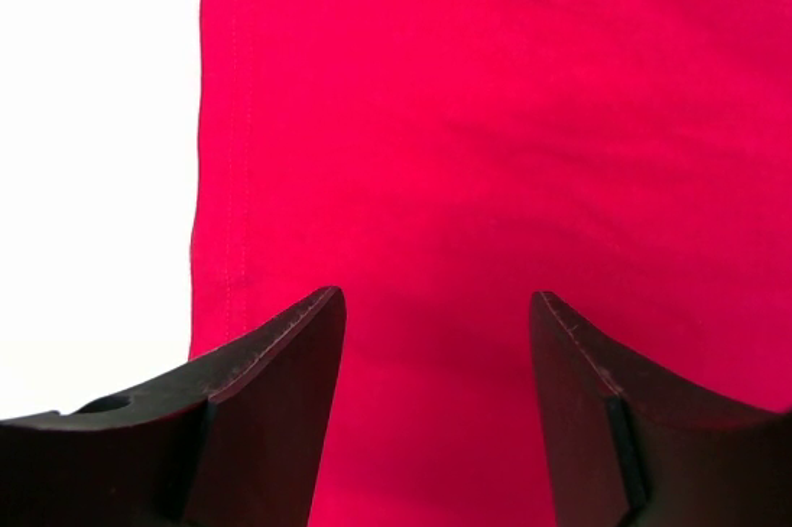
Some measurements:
[request] remaining fingertip advance to the red cloth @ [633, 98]?
a. 1.7in
b. 3.4in
[reply] b
[request] How far should you strafe to line up with the red cloth?
a. 2.7in right
b. 2.7in left
[reply] a
